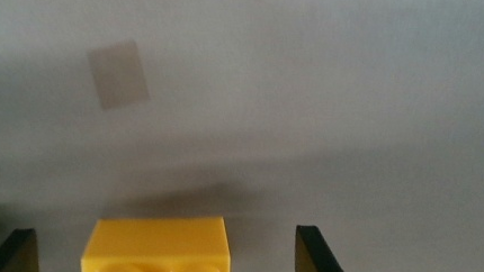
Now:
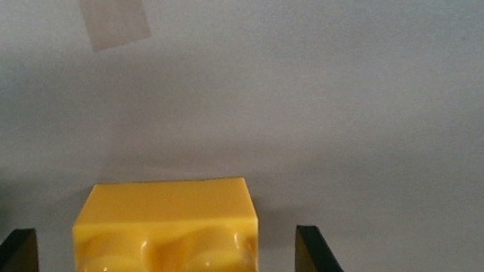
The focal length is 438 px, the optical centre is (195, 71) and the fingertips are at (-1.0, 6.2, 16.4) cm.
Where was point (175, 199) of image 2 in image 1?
[164, 236]
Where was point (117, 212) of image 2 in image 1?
[117, 247]
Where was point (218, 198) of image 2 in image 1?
[199, 237]
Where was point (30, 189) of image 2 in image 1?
[45, 220]
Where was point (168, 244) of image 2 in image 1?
out of view
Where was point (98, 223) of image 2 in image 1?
[101, 256]
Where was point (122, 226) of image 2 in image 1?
[120, 259]
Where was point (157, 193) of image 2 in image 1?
[149, 230]
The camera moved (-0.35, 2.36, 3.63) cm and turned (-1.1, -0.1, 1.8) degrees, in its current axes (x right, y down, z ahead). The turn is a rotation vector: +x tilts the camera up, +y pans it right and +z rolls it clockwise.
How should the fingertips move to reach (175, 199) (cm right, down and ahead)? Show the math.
In image 1: (164, 236)
Lens distortion: small
With the camera's turn undone = (164, 236) rotated by (1.1, 0.1, -1.8) degrees = (170, 227)
Disparity in y = 227 - 199 = 28 px
Pixels from centre = 227 - 71 = 156 px
Depth = (focal length * move down - pixels from centre * move ahead) / disparity = (438 * 2.36 - 156 * 3.63) / 28 = (1033.68 - 566.28) / 28 = 467.4 / 28 = 16.7 cm
Right of the camera = (x - centre x) * depth / focal length = (175 - 195) * 16.7 / 438 = -0.8 cm
Down from the camera = (y - centre y) * depth / focal length = (199 - 71) * 16.7 / 438 = 4.9 cm
Offset = (right, down, depth) - fingertips = (-0.8, 4.9, 16.7) - (-1.0, 6.2, 16.4) = (0.2, -1.3, 0.3) cm
Would the fingertips close on that exact spot? maybe
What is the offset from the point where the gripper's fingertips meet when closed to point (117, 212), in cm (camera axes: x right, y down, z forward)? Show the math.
In image 1: (117, 247)
Lens distortion: small
With the camera's turn undone = (117, 247) rotated by (1.1, 0.1, -1.8) degrees = (124, 240)
Disparity in y = 240 - 212 = 28 px
Pixels from centre = 240 - 71 = 169 px
Depth = (focal length * move down - pixels from centre * move ahead) / disparity = (438 * 2.36 - 169 * 3.63) / 28 = (1033.68 - 613.47) / 28 = 420.21 / 28 = 15.0 cm
Right of the camera = (x - centre x) * depth / focal length = (117 - 195) * 15.0 / 438 = -2.7 cm
Down from the camera = (y - centre y) * depth / focal length = (212 - 71) * 15.0 / 438 = 4.8 cm
Offset = (right, down, depth) - fingertips = (-2.7, 4.8, 15.0) - (-1.0, 6.2, 16.4) = (-1.7, -1.4, -1.4) cm
Would the fingertips close on that exact spot? maybe
